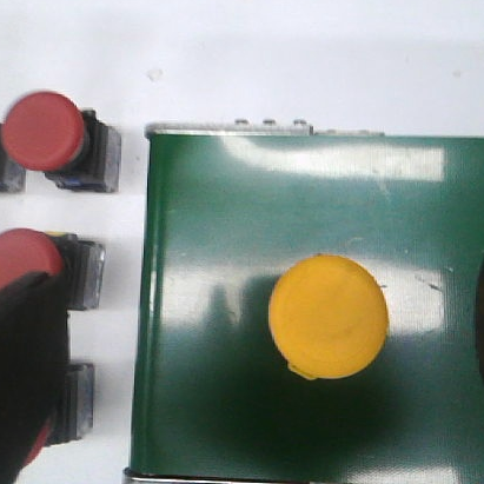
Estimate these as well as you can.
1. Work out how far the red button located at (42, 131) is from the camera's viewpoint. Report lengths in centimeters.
about 27.2 centimeters
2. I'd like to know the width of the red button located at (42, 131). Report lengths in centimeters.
about 3.9 centimeters
